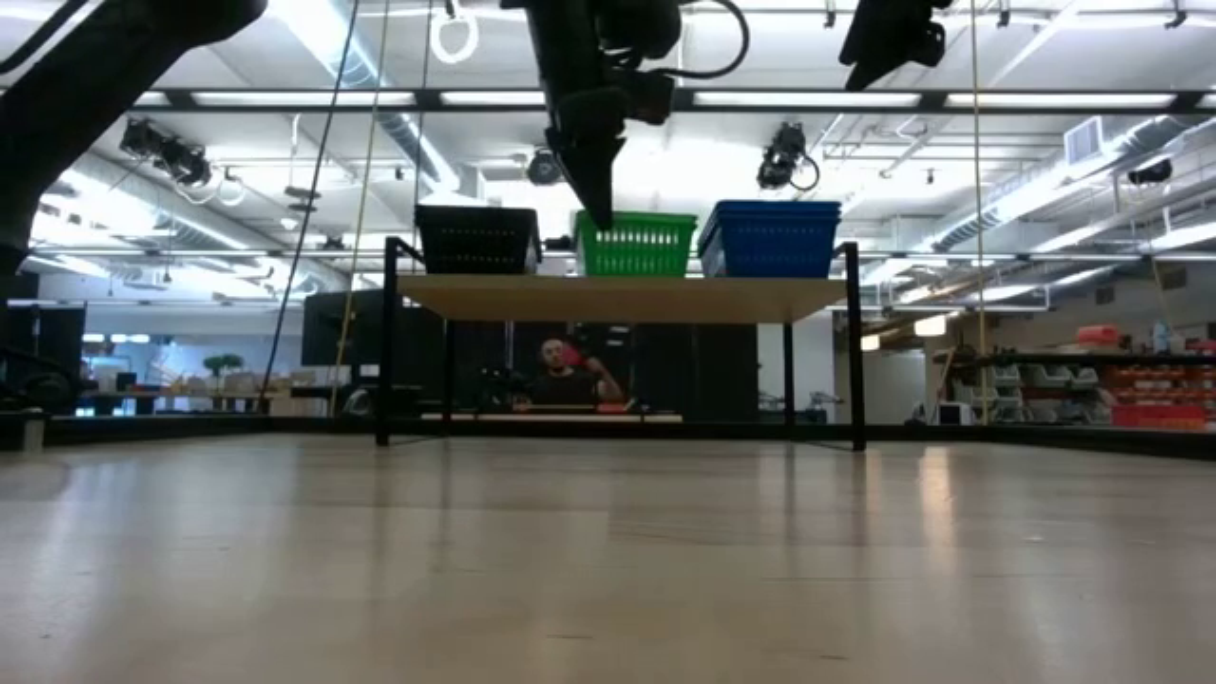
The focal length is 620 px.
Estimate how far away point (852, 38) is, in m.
0.480
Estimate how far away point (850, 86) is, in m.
0.522
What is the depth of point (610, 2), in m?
0.538
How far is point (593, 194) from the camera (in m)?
0.546
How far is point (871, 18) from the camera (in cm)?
47.1
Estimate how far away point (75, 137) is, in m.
0.416
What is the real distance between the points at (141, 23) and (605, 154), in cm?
33.7
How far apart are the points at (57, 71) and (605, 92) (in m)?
0.357
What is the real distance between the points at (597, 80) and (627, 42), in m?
0.060
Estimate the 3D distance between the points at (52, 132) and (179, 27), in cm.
10.9
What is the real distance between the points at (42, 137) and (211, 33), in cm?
13.7
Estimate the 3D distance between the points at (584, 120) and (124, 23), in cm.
31.2
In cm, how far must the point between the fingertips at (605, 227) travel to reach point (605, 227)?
0.6
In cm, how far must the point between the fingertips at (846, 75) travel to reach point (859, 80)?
2.1
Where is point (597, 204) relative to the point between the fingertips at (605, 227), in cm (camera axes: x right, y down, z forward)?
-0.7, -1.8, -1.5
